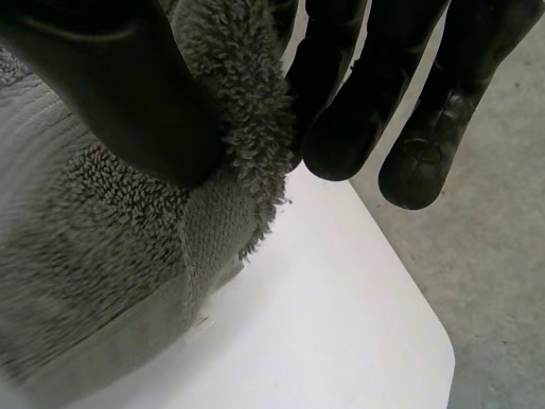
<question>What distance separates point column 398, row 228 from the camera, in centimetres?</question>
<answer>63.8 centimetres</answer>
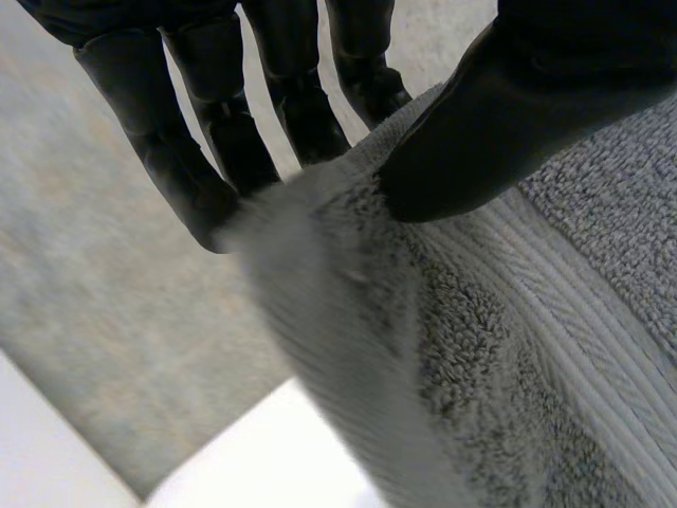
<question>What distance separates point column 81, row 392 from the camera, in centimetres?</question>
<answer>55.9 centimetres</answer>
